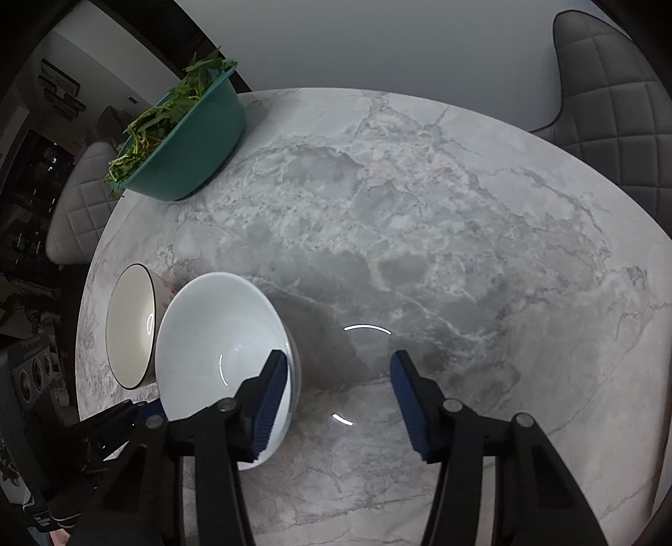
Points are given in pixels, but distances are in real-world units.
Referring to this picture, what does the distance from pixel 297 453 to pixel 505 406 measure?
154 millimetres

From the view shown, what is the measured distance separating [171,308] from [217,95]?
21.6 cm

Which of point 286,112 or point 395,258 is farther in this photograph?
point 286,112

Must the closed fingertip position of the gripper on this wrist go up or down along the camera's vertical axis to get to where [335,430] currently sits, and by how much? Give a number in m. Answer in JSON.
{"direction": "down", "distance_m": 0.061}

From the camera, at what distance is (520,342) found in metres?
0.138

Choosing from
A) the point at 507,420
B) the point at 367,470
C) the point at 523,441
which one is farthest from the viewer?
the point at 367,470

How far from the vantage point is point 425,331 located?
16.1cm

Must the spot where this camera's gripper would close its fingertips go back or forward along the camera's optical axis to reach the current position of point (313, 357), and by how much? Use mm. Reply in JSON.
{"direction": "forward", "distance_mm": 51}

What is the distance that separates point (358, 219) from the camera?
0.632 feet

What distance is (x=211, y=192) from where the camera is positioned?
259 mm

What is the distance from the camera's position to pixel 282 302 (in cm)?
19.7

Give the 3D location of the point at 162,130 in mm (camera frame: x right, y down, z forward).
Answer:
(-197, -182, 197)

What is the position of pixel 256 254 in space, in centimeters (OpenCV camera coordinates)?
(-7.0, -3.3, 21.6)

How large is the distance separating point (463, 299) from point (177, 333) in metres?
0.201

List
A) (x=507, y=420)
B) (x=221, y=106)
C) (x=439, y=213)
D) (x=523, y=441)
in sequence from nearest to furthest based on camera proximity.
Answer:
(x=523, y=441)
(x=507, y=420)
(x=439, y=213)
(x=221, y=106)

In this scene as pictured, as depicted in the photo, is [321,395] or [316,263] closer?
[321,395]

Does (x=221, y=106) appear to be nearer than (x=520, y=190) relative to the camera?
No

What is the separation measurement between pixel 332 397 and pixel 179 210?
288mm

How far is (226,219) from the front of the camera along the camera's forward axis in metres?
0.239

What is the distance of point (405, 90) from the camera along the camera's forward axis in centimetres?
52.6

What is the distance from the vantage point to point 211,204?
0.254 m

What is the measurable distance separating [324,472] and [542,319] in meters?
0.191

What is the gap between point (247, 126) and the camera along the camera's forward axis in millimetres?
272

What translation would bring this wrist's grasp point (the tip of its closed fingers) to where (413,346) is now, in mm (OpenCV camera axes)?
(49, -1, 32)

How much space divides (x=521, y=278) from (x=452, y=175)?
0.096 m

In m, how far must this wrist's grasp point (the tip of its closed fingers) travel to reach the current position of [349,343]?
0.046

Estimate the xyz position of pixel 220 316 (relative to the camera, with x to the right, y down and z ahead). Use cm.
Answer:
(-8.4, 1.7, 17.1)
